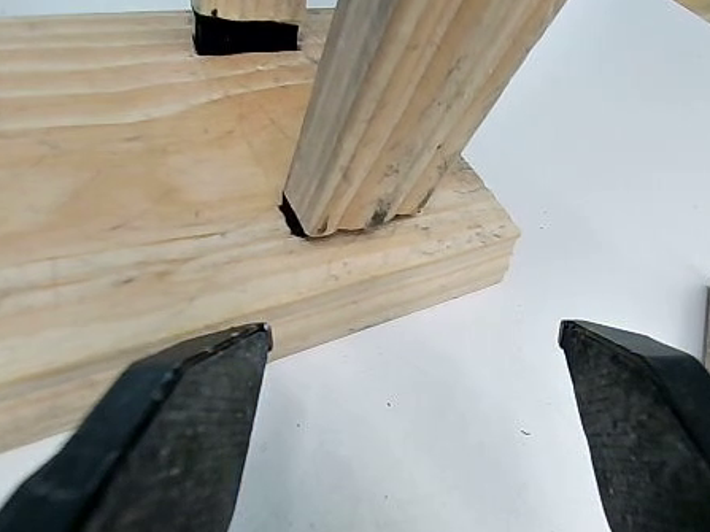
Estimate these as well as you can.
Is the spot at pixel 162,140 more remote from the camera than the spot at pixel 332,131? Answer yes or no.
Yes.
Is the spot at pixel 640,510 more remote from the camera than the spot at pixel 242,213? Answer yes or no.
No.
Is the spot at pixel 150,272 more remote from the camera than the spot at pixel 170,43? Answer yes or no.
No.
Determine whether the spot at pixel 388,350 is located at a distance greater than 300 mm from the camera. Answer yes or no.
No.
